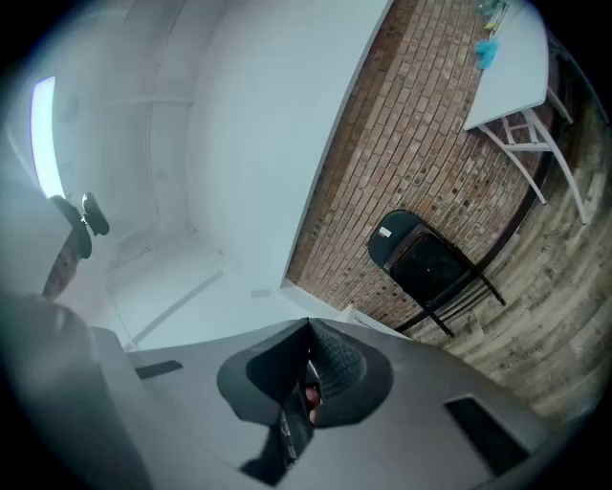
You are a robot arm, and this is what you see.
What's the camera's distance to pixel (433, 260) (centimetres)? 71.4 centimetres
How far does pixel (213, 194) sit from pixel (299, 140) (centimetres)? 110.8 centimetres
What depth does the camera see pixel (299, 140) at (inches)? 29.7 inches
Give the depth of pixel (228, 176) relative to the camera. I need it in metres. 1.117 metres
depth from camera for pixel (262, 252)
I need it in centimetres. 135.2 centimetres
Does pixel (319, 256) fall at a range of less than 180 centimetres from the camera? yes
